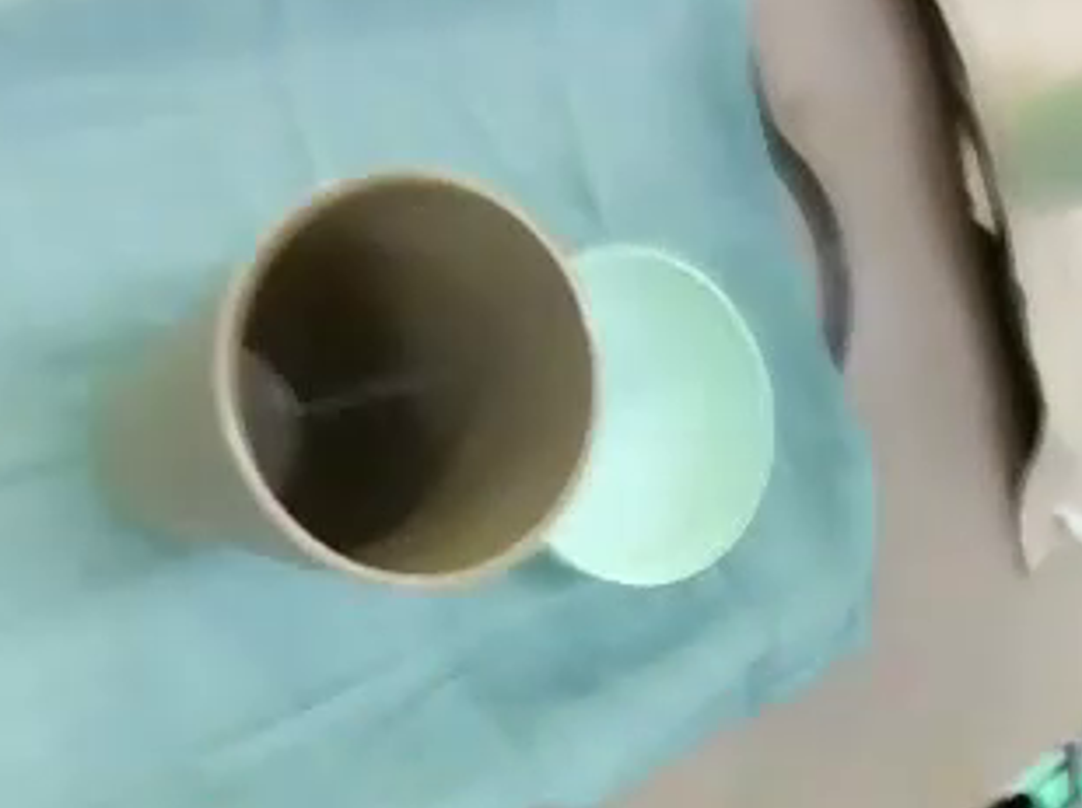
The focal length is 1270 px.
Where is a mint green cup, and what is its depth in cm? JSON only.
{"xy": [670, 491], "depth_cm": 43.4}
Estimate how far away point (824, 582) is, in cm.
52.3
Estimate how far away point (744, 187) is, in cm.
50.2
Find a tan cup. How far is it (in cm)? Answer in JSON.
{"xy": [372, 410], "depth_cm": 38.6}
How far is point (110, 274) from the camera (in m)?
0.353
